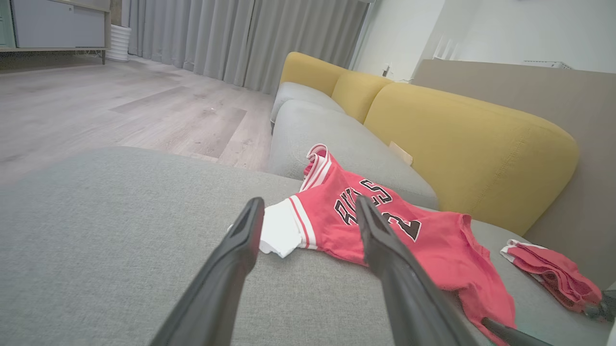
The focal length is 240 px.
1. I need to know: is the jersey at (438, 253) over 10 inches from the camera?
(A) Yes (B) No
A
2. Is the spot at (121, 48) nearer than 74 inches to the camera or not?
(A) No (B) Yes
A
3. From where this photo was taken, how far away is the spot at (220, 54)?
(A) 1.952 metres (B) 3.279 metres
B
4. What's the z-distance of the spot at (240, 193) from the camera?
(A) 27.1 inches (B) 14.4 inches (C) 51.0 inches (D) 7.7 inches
B
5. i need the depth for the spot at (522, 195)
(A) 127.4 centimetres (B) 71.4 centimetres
B
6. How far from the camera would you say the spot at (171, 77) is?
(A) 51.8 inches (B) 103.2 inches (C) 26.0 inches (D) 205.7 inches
B
